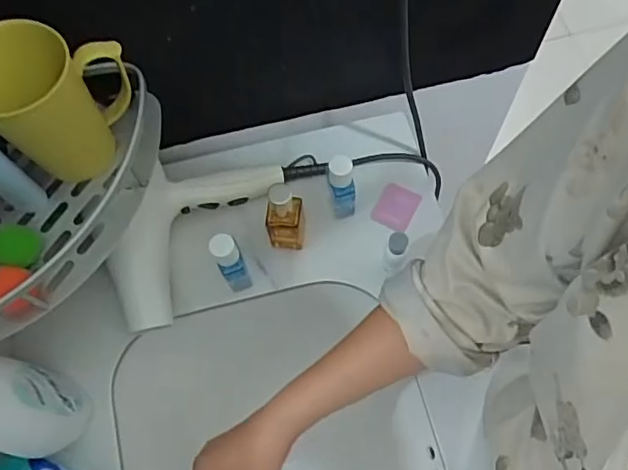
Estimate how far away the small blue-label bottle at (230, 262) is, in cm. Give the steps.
Edges: (216, 234), (245, 289)
Physical size ~ 6.0 cm
Size in the image = sqrt((245 - 216)**2 + (289 - 234)**2) = 62 px
Focal length ~ 560 px
Depth = focal length * physical size / size in the image = 560 * 6.0 / 62 = 54.2 cm
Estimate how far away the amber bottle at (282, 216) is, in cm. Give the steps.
Edges: (284, 183), (283, 248)
Physical size ~ 6.4 cm
Size in the image = sqrt((284 - 283)**2 + (248 - 183)**2) = 65 px
Depth = focal length * physical size / size in the image = 560 * 6.4 / 65 = 55.1 cm
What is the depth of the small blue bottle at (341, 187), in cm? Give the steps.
Edges: (338, 155), (344, 218)
Physical size ~ 6.5 cm
Size in the image = sqrt((344 - 338)**2 + (218 - 155)**2) = 63 px
Depth = focal length * physical size / size in the image = 560 * 6.5 / 63 = 57.8 cm
